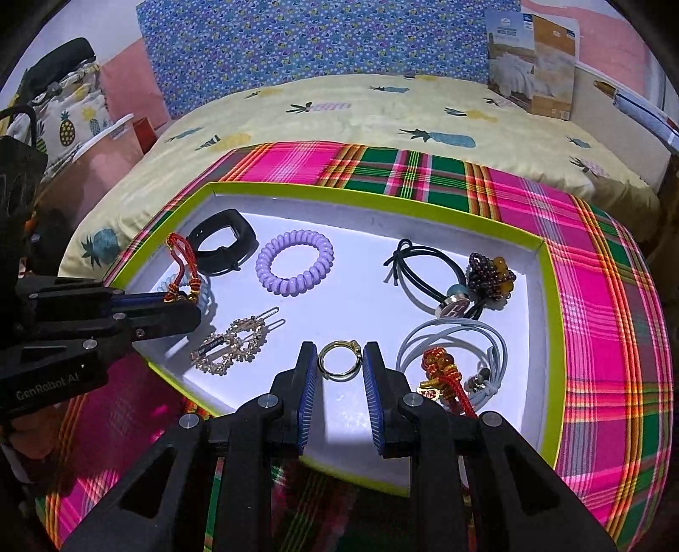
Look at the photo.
From the camera, how far is the surface at (264,308)? Report lengths in meters. Use a full sentence. Answer: The surface at (264,308) lies at roughly 0.156 m from the camera.
the surface at (154,188) further than 0.3 m from cam Answer: yes
Work out how far the surface at (272,304) is from the camera's viewpoint. Report lengths in meters. Use a full sentence. Answer: From the viewpoint of this photo, the surface at (272,304) is 0.157 m away.
What's the camera depth reading for the surface at (267,135)? Report lengths in meters. Use a full sentence. Answer: The camera is separated from the surface at (267,135) by 0.547 m.
Is the surface at (431,92) farther from the camera than the surface at (186,107), or is it the other way around? Use a full sentence. Answer: Comparing the surface at (431,92) with the surface at (186,107), the object at greater depth is the surface at (186,107).
Quick one: depth of the surface at (549,298)? Report lengths in meters. Use a full sentence. Answer: From the look of it, the surface at (549,298) is 0.111 m from the camera.
